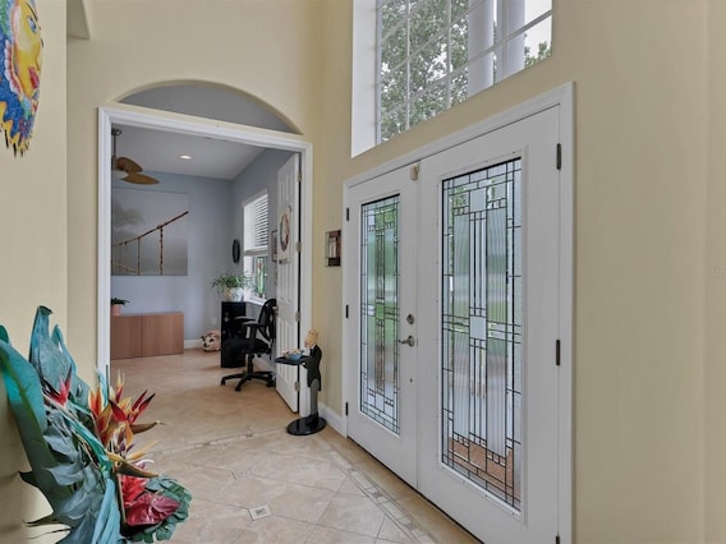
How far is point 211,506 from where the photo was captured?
2.19 meters

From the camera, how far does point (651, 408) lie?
4.36 ft

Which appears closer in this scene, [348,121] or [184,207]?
[348,121]

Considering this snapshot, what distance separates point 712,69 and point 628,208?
438 mm

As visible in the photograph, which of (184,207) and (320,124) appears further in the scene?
(184,207)

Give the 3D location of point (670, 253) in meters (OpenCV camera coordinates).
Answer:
(0.97, -0.06, 1.29)

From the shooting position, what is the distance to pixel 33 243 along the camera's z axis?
42.3 inches

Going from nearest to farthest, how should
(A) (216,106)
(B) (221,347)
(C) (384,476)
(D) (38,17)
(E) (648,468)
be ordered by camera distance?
(D) (38,17), (E) (648,468), (C) (384,476), (A) (216,106), (B) (221,347)

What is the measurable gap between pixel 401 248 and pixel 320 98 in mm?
1833

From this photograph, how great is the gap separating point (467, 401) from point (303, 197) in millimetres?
2290

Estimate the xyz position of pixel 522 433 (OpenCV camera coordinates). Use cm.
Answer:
(70, 71, 176)

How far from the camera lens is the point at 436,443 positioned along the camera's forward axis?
222cm

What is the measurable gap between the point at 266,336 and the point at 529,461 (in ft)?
11.4

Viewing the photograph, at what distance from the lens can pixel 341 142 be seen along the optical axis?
3.21m

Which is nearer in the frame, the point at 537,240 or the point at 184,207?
the point at 537,240

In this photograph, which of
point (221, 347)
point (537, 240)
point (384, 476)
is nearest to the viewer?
point (537, 240)

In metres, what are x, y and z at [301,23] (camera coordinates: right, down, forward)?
(-0.55, -2.18, 3.43)

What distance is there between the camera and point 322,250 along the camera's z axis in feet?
11.4

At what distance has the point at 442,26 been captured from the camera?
2522 mm

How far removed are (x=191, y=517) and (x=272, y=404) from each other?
1.87 meters

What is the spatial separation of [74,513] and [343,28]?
349 centimetres

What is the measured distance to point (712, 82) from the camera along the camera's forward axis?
119 cm

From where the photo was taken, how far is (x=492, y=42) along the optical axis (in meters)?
2.19
